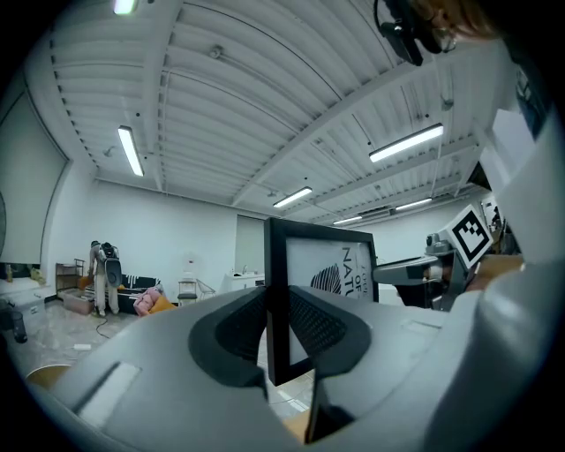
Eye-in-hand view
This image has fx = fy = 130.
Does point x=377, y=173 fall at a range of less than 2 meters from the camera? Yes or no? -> No.
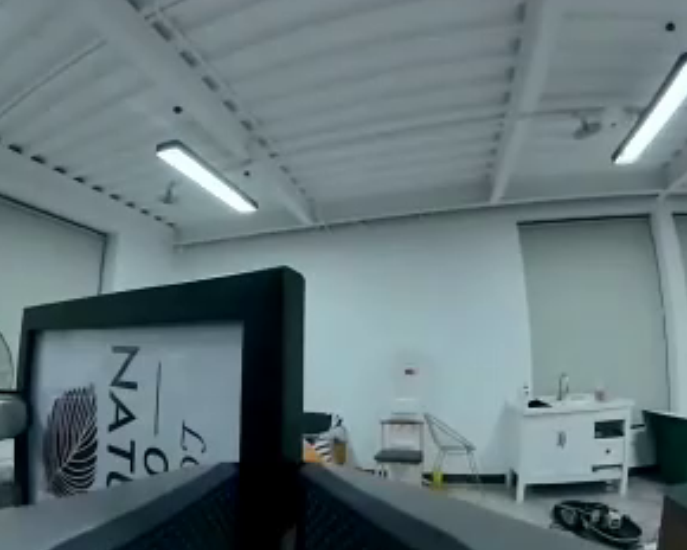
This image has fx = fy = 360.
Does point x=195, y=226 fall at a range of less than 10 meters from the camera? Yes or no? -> Yes.
